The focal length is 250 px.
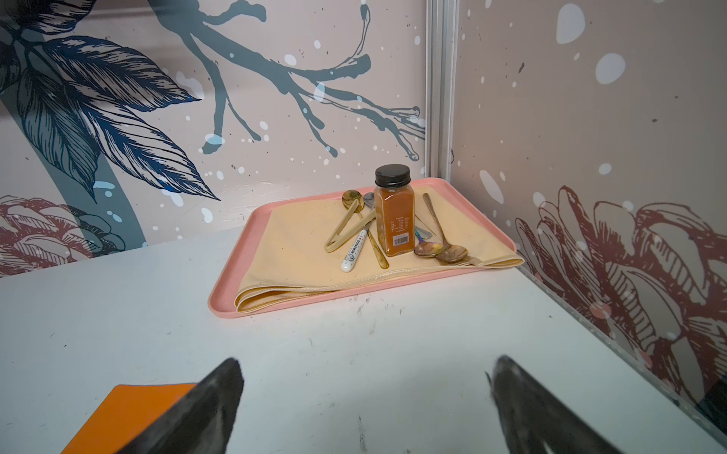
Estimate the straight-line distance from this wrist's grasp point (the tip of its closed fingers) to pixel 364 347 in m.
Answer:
0.16

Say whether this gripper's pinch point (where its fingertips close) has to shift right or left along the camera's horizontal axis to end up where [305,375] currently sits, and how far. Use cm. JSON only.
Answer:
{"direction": "left", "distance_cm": 5.4}

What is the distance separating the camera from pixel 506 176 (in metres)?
0.38

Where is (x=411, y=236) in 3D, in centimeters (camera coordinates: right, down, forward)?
(6.1, 1.5, 33.9)

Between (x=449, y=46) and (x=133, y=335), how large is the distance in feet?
1.92

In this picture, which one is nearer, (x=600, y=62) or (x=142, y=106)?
(x=600, y=62)

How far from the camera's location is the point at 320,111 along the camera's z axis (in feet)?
1.58

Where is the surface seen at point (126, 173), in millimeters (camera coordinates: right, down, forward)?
(-408, -81, 435)

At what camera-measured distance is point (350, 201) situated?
0.47m

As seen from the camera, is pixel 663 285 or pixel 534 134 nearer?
pixel 663 285

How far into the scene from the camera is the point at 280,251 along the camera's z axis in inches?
14.70

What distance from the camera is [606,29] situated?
226 millimetres

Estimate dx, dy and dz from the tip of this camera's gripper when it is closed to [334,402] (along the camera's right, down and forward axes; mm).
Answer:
(-25, 84, 111)

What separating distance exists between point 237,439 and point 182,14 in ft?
1.69

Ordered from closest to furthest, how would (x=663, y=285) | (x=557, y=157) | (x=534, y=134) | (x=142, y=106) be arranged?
1. (x=663, y=285)
2. (x=557, y=157)
3. (x=534, y=134)
4. (x=142, y=106)

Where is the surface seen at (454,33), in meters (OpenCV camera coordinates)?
(0.148, -0.295, 0.423)

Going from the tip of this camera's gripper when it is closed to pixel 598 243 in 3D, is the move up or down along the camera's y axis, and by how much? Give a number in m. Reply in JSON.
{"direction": "up", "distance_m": 0.031}

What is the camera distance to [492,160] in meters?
0.40

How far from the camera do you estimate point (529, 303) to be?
0.877 ft

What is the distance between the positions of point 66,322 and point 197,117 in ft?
1.04

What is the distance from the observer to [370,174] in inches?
21.62

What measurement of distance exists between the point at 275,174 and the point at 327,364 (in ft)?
1.21

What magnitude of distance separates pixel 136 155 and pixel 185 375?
37.7cm

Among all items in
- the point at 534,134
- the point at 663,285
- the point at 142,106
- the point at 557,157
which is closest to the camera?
the point at 663,285

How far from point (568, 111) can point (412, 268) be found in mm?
230

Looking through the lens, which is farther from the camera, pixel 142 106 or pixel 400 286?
pixel 142 106

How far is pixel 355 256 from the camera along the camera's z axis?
34.0cm
